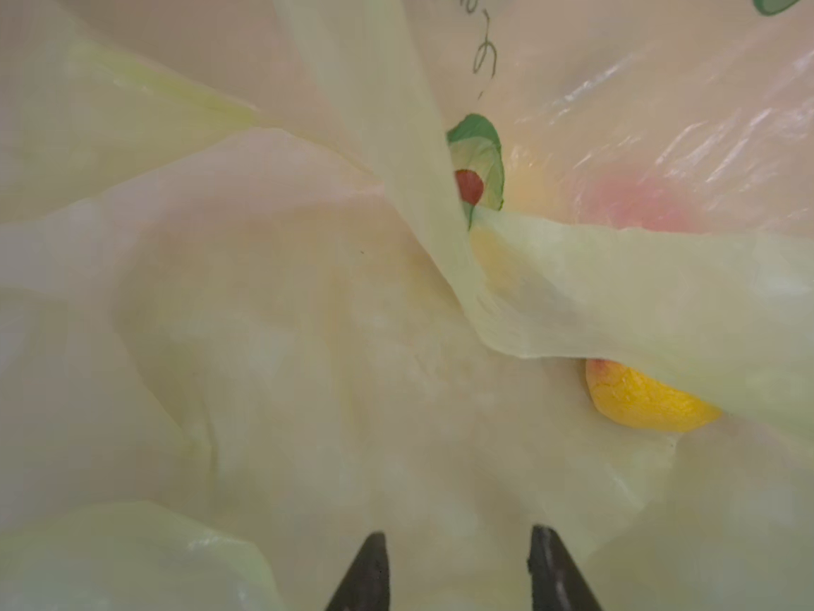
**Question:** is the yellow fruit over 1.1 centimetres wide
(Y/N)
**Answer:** Y

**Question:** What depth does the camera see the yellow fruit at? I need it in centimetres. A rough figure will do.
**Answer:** 21 centimetres

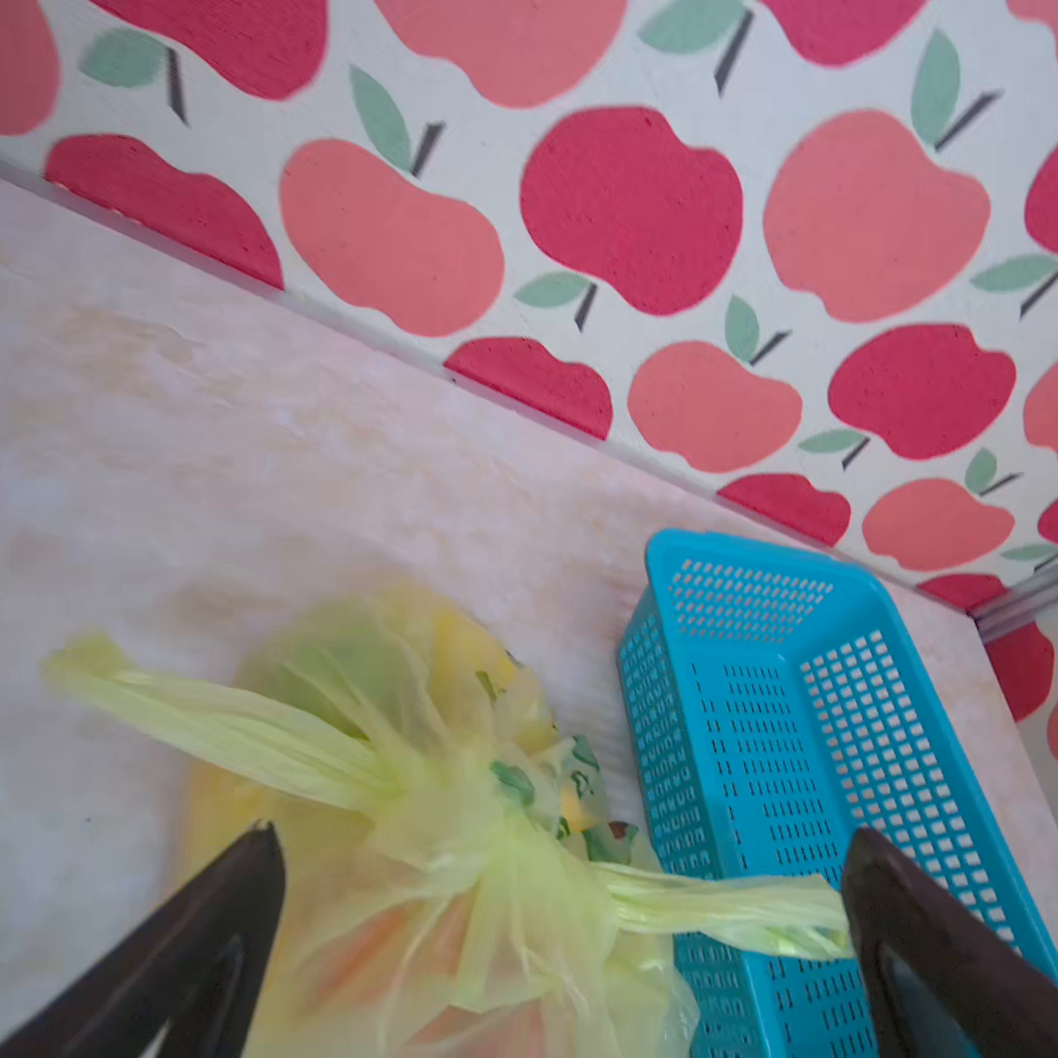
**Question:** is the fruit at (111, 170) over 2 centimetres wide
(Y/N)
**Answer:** Y

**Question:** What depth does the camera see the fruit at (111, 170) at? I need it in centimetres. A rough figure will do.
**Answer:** 47 centimetres

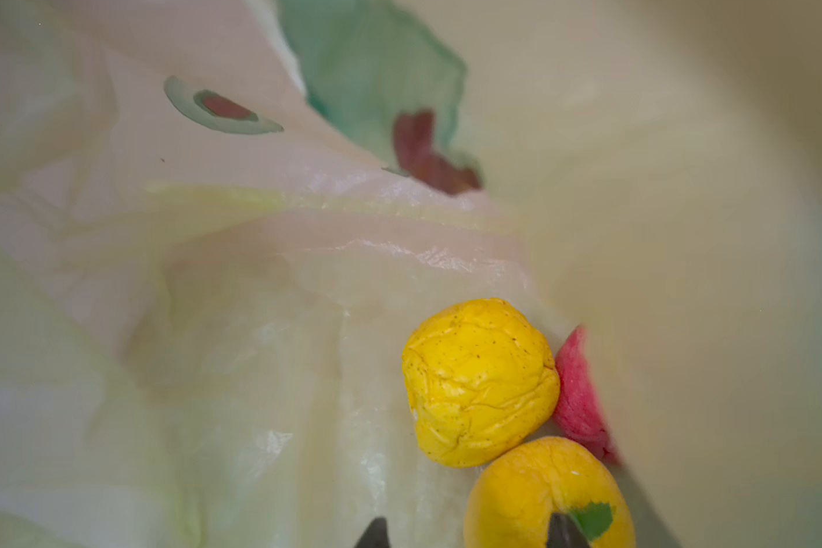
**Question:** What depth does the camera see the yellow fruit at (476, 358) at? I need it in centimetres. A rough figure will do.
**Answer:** 16 centimetres

